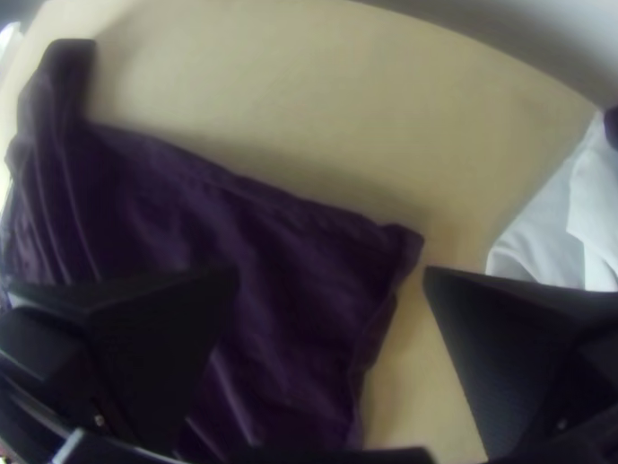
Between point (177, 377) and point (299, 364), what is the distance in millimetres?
150

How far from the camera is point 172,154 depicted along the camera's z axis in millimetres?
229

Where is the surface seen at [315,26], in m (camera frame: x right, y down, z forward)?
(0.002, -0.168, 0.213)

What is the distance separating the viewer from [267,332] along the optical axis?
8.32 inches

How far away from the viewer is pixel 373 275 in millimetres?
199

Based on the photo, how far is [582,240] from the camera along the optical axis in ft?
0.422

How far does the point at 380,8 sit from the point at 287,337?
10.64 inches

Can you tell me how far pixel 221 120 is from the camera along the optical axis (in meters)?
0.228

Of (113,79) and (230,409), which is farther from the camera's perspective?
(113,79)

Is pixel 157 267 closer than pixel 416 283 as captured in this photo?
No

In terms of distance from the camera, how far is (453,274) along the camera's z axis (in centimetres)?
8.6

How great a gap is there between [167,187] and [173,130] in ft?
0.168

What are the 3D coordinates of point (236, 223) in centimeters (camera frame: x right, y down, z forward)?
(-5.1, -0.6, 21.2)

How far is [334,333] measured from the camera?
0.206m

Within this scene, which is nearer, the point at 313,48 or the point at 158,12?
the point at 313,48

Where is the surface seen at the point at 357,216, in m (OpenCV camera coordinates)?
(0.032, -0.010, 0.203)

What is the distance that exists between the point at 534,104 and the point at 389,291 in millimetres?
185

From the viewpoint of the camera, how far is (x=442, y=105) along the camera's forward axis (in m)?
0.195

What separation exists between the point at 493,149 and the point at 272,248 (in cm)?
17.3

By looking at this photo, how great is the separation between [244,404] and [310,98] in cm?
24.2

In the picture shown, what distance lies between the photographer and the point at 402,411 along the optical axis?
0.202 meters
